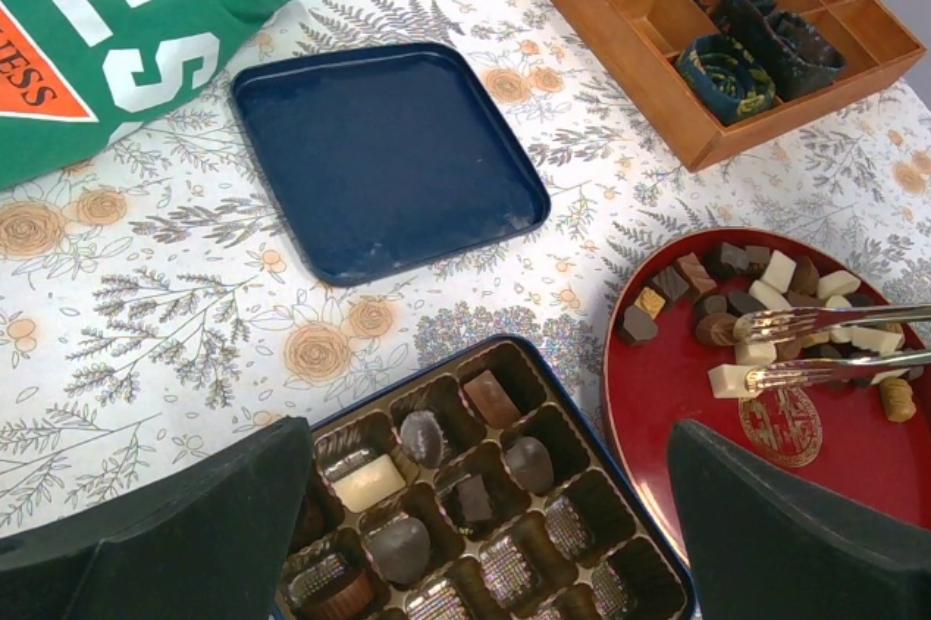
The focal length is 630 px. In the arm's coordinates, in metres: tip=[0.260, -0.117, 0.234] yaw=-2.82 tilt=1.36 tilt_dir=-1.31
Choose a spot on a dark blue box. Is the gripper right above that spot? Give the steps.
Dark blue box: pixel (589, 520)
Where the gripper would land: (387, 560)
Gap right in the image ~ 0.116 m
Gap up in the image ~ 0.029 m
Image right, in the arm's axes = (cos(yaw), sin(yaw)) = (cos(-2.82), sin(-2.82)) = (-0.949, -0.316)
Image up, in the arm's axes = (-sin(yaw), cos(yaw)) = (0.316, -0.949)
Move = gap right * image right + gap up * image up = 0.116 * (-0.949, -0.316) + 0.029 * (0.316, -0.949) = (-0.101, -0.064) m
Goal = tip + move = (0.260, -0.117) + (-0.101, -0.064) = (0.159, -0.181) m
Distance to move = sqrt((-0.101)**2 + (-0.064)**2) = 0.120 m
Lined up (within 0.02 m)? 0.120 >= 0.02, so no
